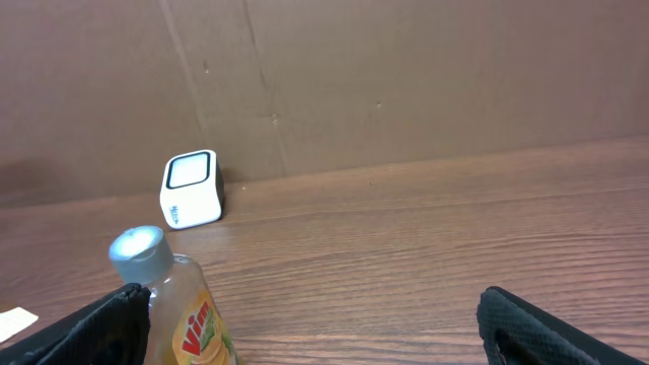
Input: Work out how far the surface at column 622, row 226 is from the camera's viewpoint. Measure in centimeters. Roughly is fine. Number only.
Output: 36
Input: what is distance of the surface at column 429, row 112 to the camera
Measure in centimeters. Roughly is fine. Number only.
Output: 57
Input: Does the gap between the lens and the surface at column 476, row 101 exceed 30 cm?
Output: yes
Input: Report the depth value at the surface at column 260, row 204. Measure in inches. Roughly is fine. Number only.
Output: 22
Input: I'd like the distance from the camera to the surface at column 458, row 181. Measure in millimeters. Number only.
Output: 517
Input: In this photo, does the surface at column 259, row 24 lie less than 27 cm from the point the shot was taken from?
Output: no
